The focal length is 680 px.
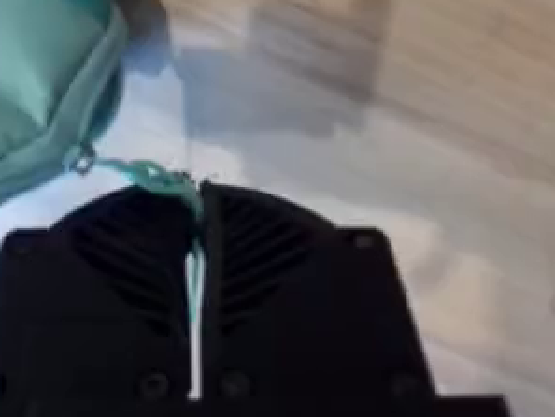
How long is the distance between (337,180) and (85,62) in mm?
95

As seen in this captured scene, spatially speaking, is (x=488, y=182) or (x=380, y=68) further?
(x=488, y=182)

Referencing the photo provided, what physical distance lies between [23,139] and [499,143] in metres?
0.13

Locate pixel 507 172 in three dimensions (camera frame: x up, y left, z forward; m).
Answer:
(0.011, -0.066, 0.211)

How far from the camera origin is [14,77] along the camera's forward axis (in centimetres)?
15.8

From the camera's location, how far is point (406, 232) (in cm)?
23.7

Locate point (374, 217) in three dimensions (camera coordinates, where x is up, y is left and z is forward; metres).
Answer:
(-0.003, -0.032, 0.236)

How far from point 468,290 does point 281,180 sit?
76 mm

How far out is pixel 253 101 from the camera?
21.2cm

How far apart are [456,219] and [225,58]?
0.09 meters

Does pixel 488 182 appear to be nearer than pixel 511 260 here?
Yes

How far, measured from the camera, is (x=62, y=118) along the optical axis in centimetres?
16.3

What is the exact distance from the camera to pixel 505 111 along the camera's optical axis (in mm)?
195

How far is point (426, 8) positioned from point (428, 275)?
4.08 inches

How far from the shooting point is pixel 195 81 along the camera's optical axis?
21.1 cm

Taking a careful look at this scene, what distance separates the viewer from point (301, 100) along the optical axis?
0.21 meters

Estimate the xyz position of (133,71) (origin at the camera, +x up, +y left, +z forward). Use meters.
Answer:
(0.044, 0.046, 0.214)

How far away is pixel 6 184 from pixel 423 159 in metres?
0.12

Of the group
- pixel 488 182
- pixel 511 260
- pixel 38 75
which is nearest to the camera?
pixel 38 75

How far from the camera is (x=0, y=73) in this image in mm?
158

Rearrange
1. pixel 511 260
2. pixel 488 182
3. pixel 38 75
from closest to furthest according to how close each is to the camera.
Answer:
pixel 38 75 < pixel 488 182 < pixel 511 260

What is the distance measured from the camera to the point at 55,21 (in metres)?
0.16

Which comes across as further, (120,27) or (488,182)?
(488,182)
